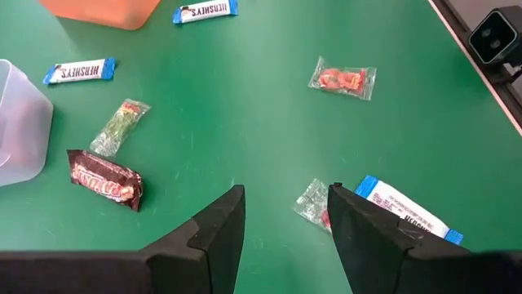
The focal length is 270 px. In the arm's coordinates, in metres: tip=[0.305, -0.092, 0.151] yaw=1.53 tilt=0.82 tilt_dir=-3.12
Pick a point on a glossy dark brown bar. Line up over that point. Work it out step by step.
Glossy dark brown bar: pixel (103, 177)
Going straight down, the gripper lands at: (286, 244)
Offset right in the picture ≈ -0.182 m
Offset up in the picture ≈ 0.062 m
Picture right, in the arm's axes = (cos(yaw), sin(yaw)) = (cos(1.53), sin(1.53)) = (0.041, 0.999)
Picture up, in the arm's axes = (-sin(yaw), cos(yaw)) = (-0.999, 0.041)
Move = offset right × picture right + offset up × picture up = -0.182 × (0.041, 0.999) + 0.062 × (-0.999, 0.041) = (-0.069, -0.179) m
Target = tip + move = (0.305, -0.092) + (-0.069, -0.179) = (0.236, -0.271) m
Distance to move = √((-0.069)² + (-0.179)²) = 0.192 m
Lined up already (within 0.02 m)? 0.192 ≥ 0.02, so no
